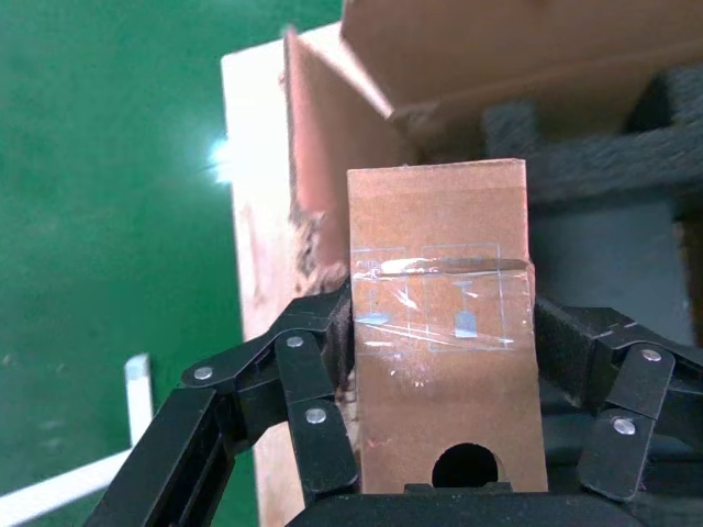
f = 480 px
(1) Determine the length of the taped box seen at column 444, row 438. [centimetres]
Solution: 8.3 centimetres
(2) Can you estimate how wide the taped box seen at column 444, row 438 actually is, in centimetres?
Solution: 5.2 centimetres
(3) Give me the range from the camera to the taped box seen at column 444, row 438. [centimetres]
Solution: 13.7 centimetres
